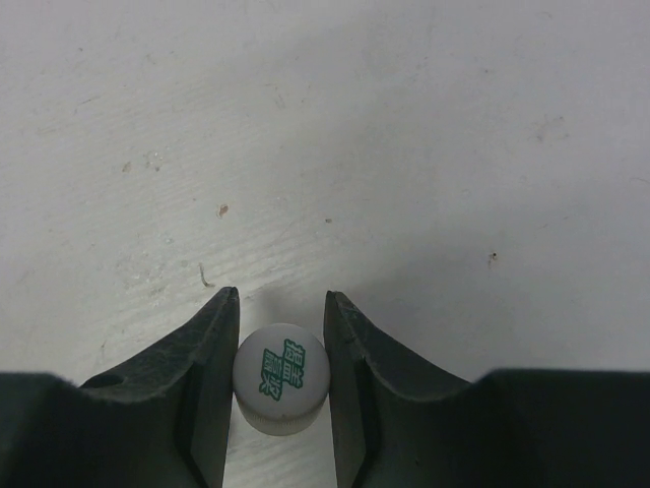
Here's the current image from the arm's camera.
Of the two, pixel [400, 169] and the small white bottle cap at [281, 374], which one is farther back?
Answer: Pixel [400, 169]
Find the distance between pixel [488, 310] and pixel [313, 450].
Answer: 3.3 inches
How much is the distance from the small white bottle cap at [281, 374] to pixel [400, 169]?
Answer: 3.7 inches
How far away does pixel [313, 450] sit from the point where this was shot?
Answer: 6.6 inches
Find the distance between pixel [49, 306] and the camera.
Answer: 6.9 inches
How far is pixel [3, 35] from me, looking through this camera?
Answer: 7.4 inches
If I'm looking through this camera, how far away is pixel [488, 310]?
Answer: 6.7 inches
Guess how far pixel [513, 109] is from the lens.
Answer: 7.0 inches
